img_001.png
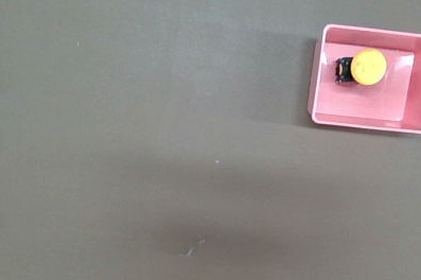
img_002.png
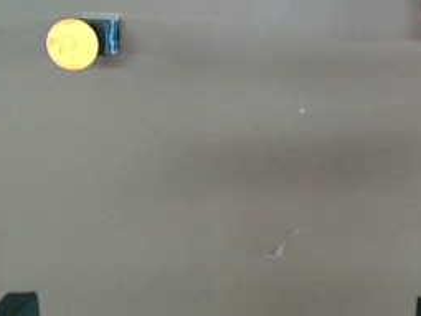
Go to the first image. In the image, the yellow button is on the right.
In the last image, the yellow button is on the left.
